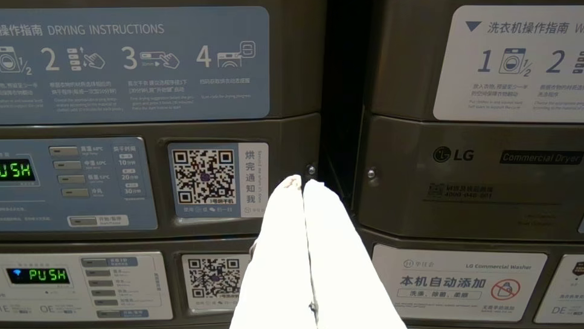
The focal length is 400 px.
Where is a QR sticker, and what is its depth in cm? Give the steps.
Location: (205, 167)
Endpoints: (174, 177), (235, 177)
Size in the image = 235 - 174 = 61 px
Physical size ≈ 6.2 cm
Depth = focal length * physical size / size in the image = 400 * 6.2 / 61 = 40.7 cm
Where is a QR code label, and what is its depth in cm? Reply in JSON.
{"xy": [213, 271], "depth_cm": 47.6}
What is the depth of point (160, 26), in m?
0.333
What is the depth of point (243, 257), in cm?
46.8
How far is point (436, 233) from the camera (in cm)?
43.6
